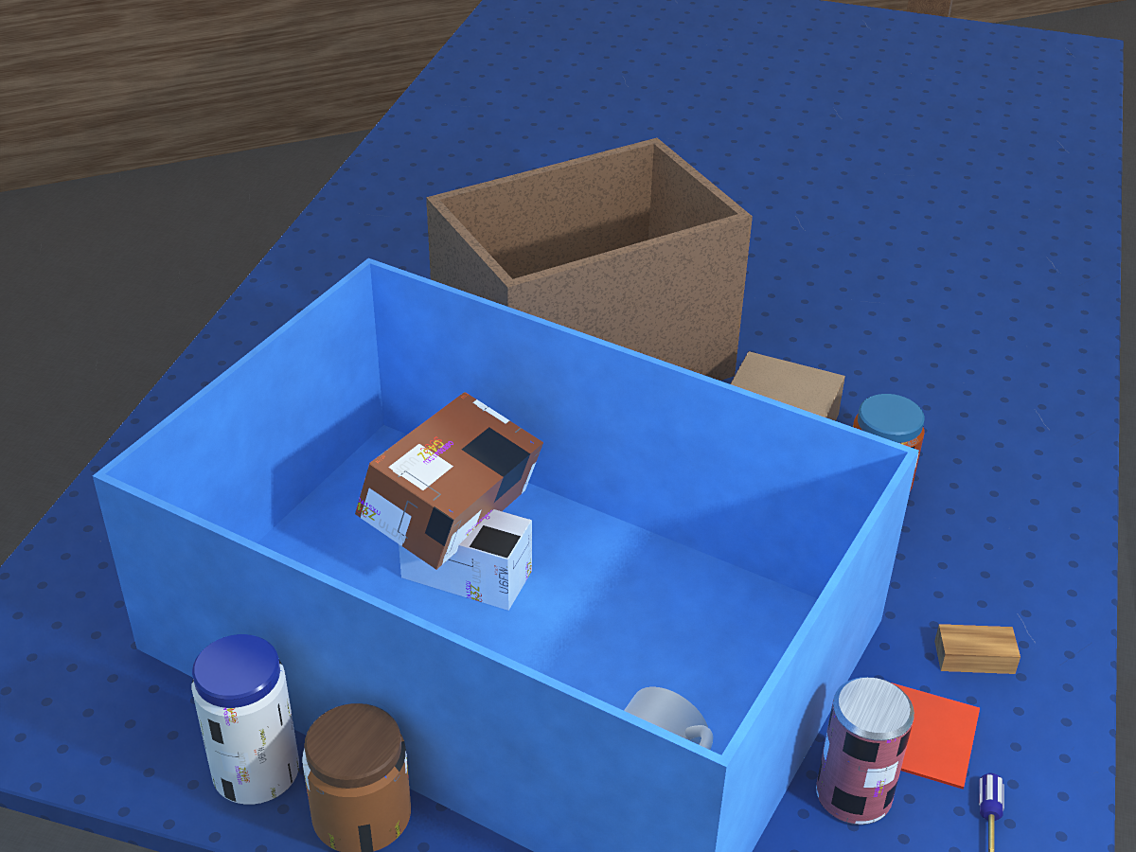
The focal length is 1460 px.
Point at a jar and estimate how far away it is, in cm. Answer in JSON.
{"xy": [357, 778], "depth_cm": 115.5}
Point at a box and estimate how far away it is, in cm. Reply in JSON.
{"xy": [447, 478], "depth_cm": 137.9}
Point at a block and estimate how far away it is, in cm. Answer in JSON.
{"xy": [977, 648], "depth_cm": 137.4}
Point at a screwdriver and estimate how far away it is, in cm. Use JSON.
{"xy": [991, 803], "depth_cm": 124.5}
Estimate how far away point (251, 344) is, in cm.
177.0
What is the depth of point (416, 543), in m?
1.378
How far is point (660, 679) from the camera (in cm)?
136.7
